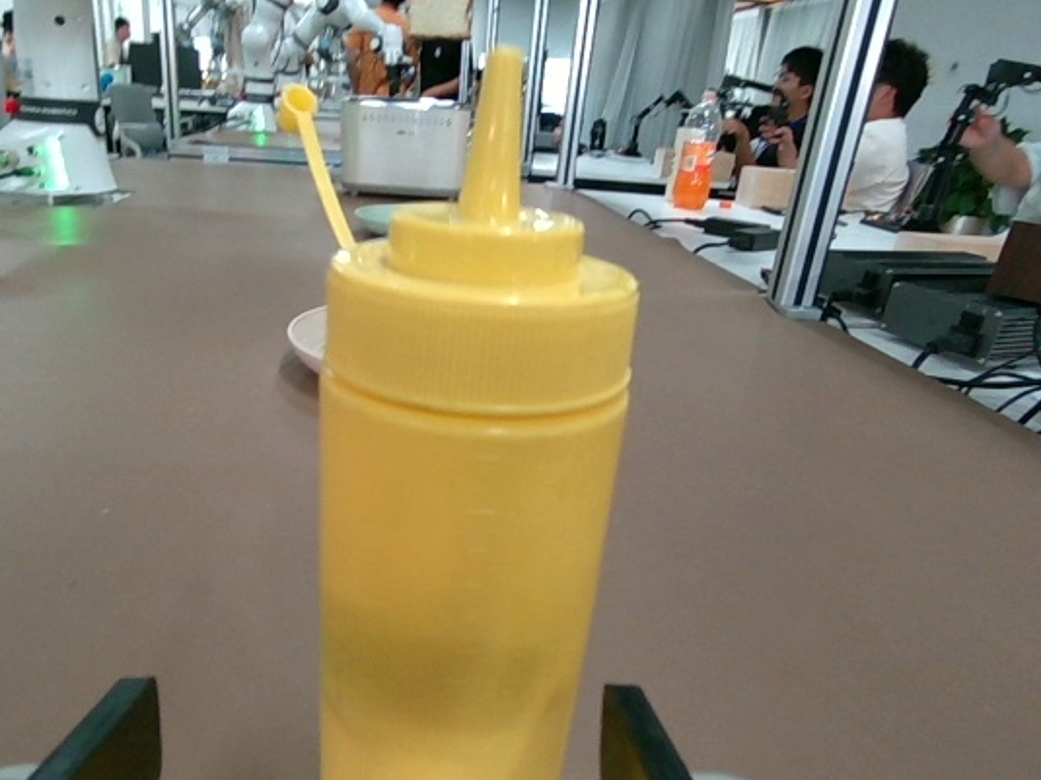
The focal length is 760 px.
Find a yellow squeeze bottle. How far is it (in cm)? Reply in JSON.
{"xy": [477, 372], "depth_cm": 12.9}
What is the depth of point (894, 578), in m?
0.350
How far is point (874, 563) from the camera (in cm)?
36.2
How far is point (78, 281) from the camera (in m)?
0.749
